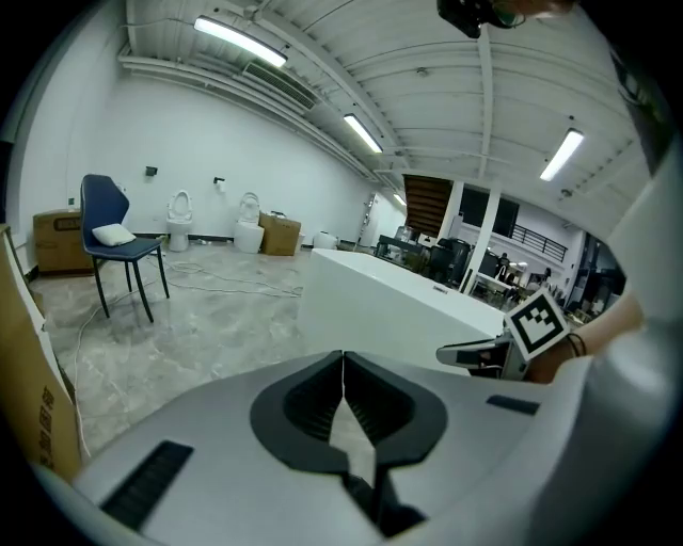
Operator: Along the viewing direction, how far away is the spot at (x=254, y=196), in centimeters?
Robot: 262cm
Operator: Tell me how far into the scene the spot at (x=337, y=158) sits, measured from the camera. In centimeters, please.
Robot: 388cm
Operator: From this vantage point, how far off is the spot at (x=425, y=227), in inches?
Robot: 199in
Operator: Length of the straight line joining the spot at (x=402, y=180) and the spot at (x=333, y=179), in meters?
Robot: 2.29m
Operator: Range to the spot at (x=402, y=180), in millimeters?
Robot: 4626mm
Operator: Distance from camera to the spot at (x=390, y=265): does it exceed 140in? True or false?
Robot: false
